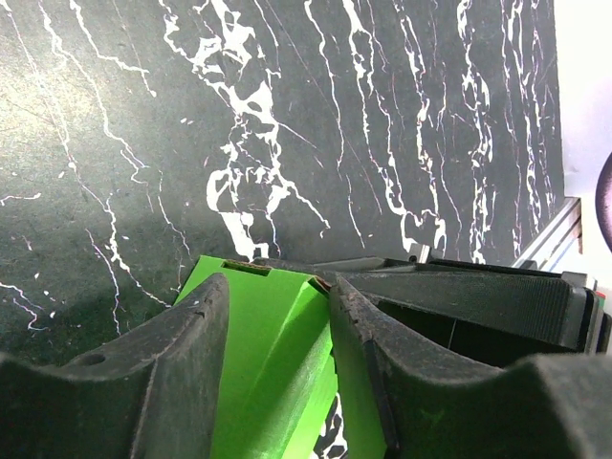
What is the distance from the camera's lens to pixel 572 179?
61.4 cm

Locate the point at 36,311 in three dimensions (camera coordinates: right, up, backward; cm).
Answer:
(-10.3, -3.1, -15.2)

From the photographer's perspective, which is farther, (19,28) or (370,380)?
(19,28)

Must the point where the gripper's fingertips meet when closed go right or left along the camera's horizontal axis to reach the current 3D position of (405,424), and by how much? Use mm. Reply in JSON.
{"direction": "right", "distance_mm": 25}

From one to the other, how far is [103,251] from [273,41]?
0.141 metres

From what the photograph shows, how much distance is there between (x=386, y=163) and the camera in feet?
0.991

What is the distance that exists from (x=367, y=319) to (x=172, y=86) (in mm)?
143

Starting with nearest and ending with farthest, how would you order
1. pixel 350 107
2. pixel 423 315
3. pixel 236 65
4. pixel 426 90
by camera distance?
pixel 423 315, pixel 236 65, pixel 350 107, pixel 426 90

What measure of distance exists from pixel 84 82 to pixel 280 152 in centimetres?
10.5

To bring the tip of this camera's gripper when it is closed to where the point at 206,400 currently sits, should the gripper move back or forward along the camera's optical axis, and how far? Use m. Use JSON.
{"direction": "back", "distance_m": 0.044}

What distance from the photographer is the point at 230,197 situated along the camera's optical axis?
0.692ft

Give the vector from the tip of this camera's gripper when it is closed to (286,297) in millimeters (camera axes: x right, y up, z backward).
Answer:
(4, -6, 0)

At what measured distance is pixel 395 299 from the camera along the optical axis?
0.166 meters

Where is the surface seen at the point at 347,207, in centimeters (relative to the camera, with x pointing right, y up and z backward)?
(2.7, 1.4, -27.5)

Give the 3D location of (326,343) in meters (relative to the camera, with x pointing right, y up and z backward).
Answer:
(0.008, -0.043, -0.157)

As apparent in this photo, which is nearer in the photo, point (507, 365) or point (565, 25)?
point (507, 365)

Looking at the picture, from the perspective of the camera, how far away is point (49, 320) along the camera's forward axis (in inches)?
6.10

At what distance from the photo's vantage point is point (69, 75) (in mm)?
155

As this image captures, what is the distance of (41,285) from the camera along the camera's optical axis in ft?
0.499

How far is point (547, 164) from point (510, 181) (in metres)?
0.121

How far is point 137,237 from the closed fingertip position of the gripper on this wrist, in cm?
7.2

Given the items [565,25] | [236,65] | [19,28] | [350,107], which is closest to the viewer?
[19,28]

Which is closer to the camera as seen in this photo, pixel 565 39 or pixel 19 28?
pixel 19 28

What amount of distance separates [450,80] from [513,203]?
0.185 m

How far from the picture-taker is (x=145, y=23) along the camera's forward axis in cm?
17.5

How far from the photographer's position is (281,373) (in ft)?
0.465

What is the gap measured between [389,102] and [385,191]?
0.208 ft
